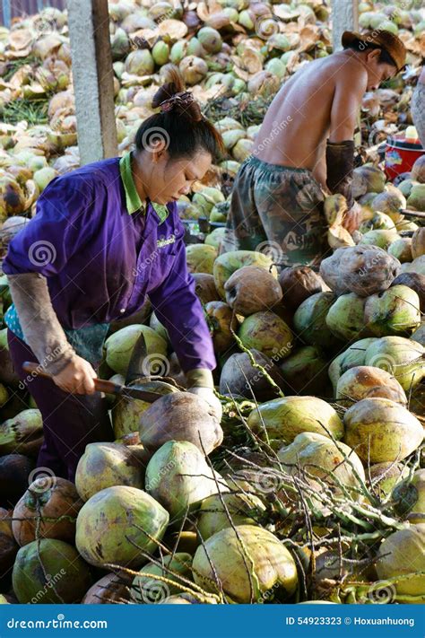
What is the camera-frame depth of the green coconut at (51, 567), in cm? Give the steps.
Edge pixels: (11, 577), (92, 577)
Physical size across the view ~ 20.8 cm
Size in pixels = 92 - 11 = 81 px
Focal length ~ 720 px
Distance = focal length * physical size / size in pixels = 720 * 20.8 / 81 = 184.9 cm
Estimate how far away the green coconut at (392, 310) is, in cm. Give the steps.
Edge pixels: (364, 310), (420, 310)
Physical size across the view ~ 22.7 cm
Size in pixels = 420 - 364 = 56 px
Distance = focal length * physical size / size in pixels = 720 * 22.7 / 56 = 291.9 cm
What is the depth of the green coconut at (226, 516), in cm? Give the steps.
Edge pixels: (197, 526), (265, 506)
Physical size across the view ~ 17.3 cm
Size in pixels = sqrt((265 - 197)**2 + (526 - 506)**2) = 71 px
Distance = focal length * physical size / size in pixels = 720 * 17.3 / 71 = 175.4 cm
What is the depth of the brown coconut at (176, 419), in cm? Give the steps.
Edge pixels: (138, 430), (222, 430)
Physical size across the view ~ 23.7 cm
Size in pixels = 222 - 138 = 84 px
Distance = focal length * physical size / size in pixels = 720 * 23.7 / 84 = 203.1 cm
